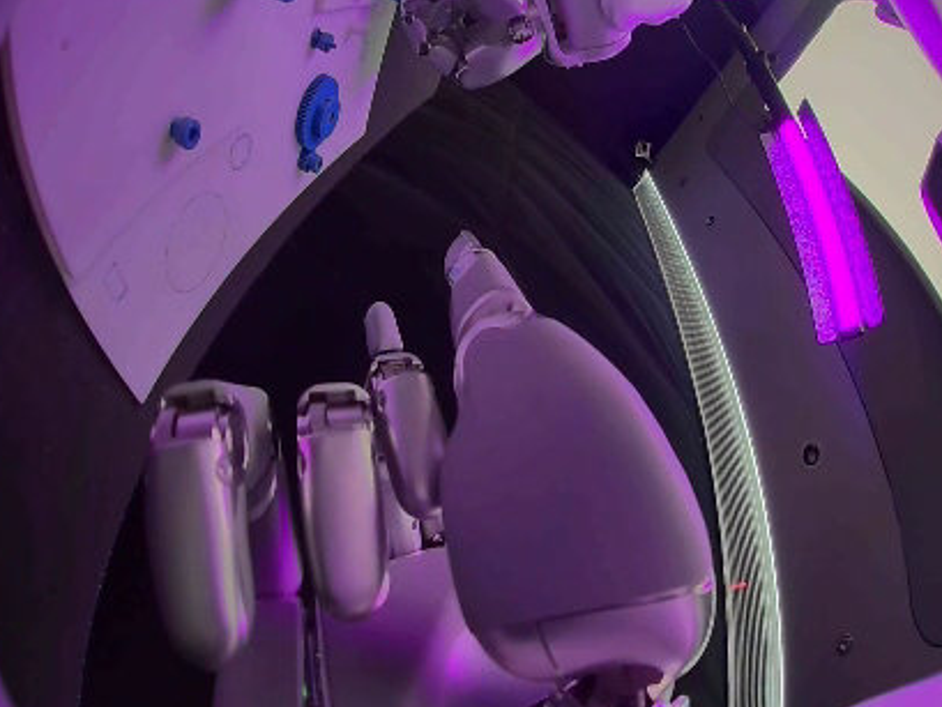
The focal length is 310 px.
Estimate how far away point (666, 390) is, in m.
1.269
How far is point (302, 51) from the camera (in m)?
0.173
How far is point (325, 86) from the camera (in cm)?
21.7
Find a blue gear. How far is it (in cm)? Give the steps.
Position in the image: (318, 111)
Endpoints: (301, 166), (331, 76)
Size in the image = √((331 − 301)² + (166 − 76)²) = 95 px
Physical size ≈ 7.5 cm
Depth = focal length × physical size / size in the image = 310 × 7.5 / 95 = 24.5 cm
